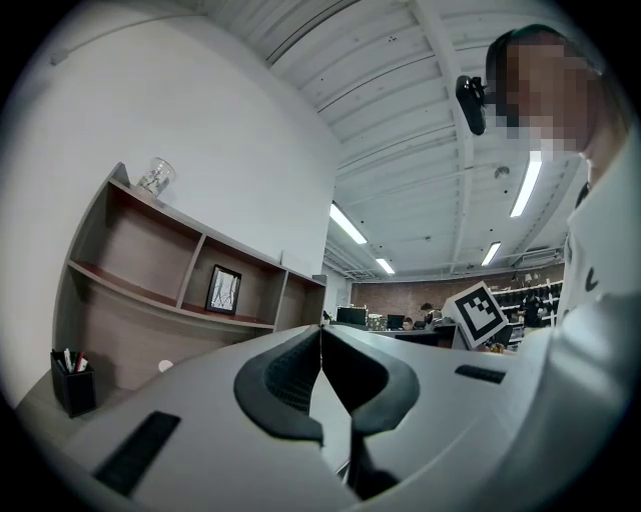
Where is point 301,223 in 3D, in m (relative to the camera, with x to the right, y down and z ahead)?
(-0.099, -0.174, 0.844)

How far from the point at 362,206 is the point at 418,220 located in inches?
43.28

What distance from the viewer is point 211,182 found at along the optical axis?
476 millimetres

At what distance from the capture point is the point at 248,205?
59.8cm

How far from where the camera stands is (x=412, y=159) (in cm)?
147.6

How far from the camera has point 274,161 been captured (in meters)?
0.731

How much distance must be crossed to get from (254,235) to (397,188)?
2.099 meters

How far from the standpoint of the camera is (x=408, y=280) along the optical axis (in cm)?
436.9

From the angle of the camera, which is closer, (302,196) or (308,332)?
(308,332)

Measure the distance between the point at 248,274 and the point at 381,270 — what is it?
4648mm

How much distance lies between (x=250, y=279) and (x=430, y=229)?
3.241 m

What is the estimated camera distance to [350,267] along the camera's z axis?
4.790 meters

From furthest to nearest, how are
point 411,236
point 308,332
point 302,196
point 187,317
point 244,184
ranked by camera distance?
point 411,236 → point 302,196 → point 244,184 → point 187,317 → point 308,332

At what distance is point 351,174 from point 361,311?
7.283ft

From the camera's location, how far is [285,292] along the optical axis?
2.280 feet

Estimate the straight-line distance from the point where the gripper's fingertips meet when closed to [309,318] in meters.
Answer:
0.659

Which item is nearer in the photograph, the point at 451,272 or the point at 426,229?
the point at 426,229

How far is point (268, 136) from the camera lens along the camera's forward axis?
0.709m

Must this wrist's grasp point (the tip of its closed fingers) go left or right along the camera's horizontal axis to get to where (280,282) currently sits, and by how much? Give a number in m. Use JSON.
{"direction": "left", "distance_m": 0.151}

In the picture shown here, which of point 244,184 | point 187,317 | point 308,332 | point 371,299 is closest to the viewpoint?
point 308,332

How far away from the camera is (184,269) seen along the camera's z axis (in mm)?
393

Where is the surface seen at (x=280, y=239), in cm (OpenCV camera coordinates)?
(-18.6, -7.1, 71.6)

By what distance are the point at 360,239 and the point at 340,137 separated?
1.622 meters

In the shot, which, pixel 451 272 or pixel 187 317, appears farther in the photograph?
pixel 451 272

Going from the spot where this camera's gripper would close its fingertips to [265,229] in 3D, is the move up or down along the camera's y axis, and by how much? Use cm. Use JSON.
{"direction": "up", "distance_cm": 16.4}

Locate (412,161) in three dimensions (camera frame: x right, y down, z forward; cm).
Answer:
(112.6, -112.9, 150.1)

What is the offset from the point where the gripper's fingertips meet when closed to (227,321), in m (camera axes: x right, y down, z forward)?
(-0.268, 0.139, 0.262)
